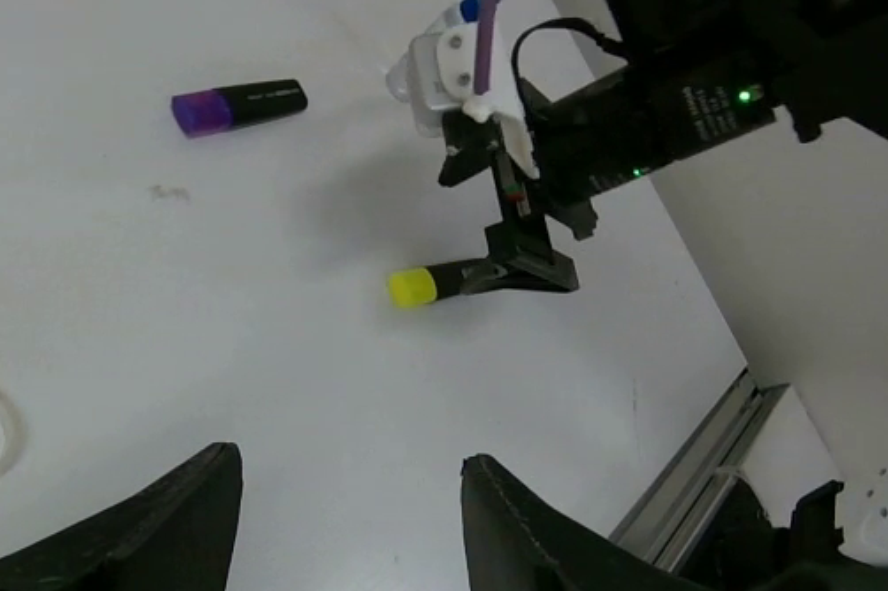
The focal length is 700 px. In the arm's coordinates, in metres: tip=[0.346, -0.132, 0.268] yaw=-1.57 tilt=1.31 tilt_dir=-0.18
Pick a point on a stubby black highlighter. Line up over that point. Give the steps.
Stubby black highlighter: at (211, 112)
Spot straight below the gripper: (85, 572)
Error right in the image ≈ 0.028 m
Error up in the image ≈ 0.290 m
Image right, in the arm's axes = (cos(yaw), sin(yaw)) = (cos(-1.57), sin(-1.57)) = (0.001, -1.000)
Image up, in the arm's axes = (-sin(yaw), cos(yaw)) = (1.000, 0.001)
Move = error right × image right + error up × image up = 0.028 × (0.001, -1.000) + 0.290 × (1.000, 0.001) = (0.290, -0.028) m
New position = tip + move = (0.346, -0.132) + (0.290, -0.028) = (0.636, -0.160) m
Distance to move = √(0.290² + (-0.028)²) = 0.291 m
Already lined up (within 0.02 m)? 0.291 ≥ 0.02, so no
